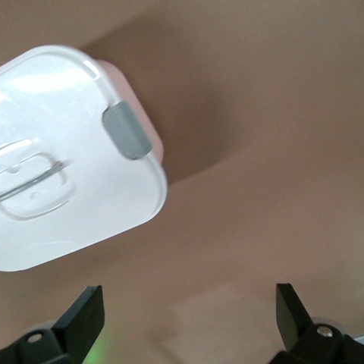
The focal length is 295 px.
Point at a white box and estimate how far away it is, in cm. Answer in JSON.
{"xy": [56, 190], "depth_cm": 38.1}
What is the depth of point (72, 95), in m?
0.32
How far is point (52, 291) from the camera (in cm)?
67.9
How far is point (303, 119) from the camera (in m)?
0.48
